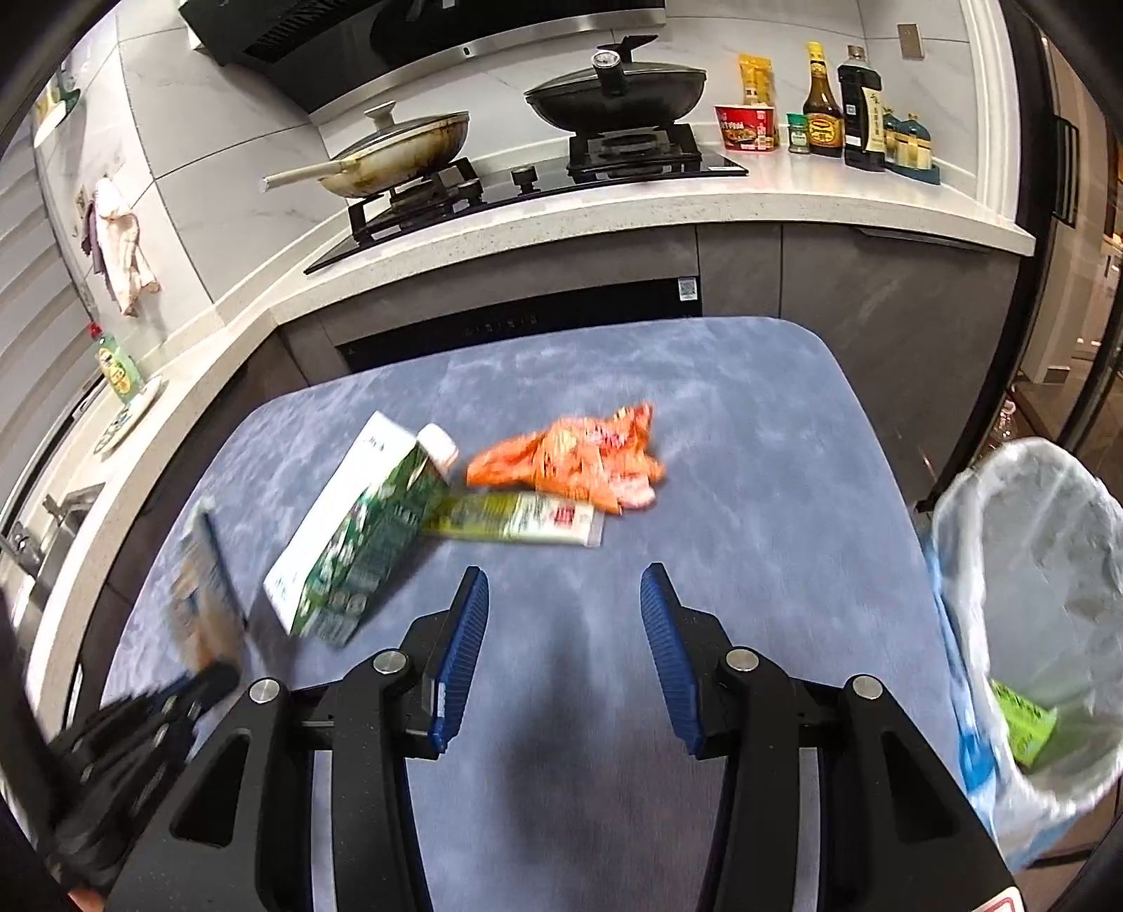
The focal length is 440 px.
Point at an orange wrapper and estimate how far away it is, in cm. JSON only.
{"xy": [594, 460], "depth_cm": 21.9}
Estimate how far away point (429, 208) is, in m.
0.662
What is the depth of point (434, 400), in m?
0.354
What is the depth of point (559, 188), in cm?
53.7
